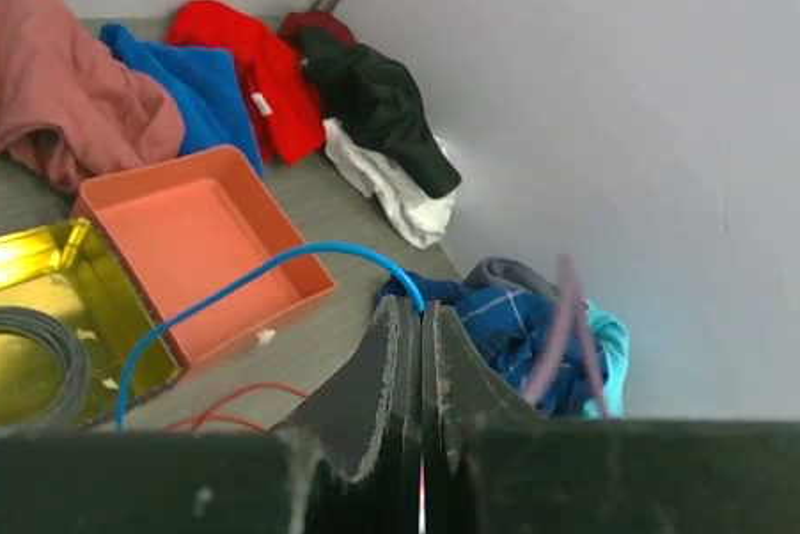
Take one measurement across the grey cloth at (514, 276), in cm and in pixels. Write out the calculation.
Actual size ≈ 9.5 cm
Edges: (472, 270), (551, 283)
Size in pixels = sqrt((551 - 472)^2 + (283 - 270)^2) = 80 px
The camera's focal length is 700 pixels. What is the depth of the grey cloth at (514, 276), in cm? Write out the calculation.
Depth = focal length * actual size / size in pixels = 700 * 9.5 / 80 = 83.1 cm
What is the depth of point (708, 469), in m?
0.033
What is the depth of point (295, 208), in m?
0.837
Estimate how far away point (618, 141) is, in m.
0.829
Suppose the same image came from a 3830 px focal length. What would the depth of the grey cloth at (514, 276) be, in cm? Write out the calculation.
Depth = focal length * actual size / size in pixels = 3830 * 9.5 / 80 = 454.8 cm
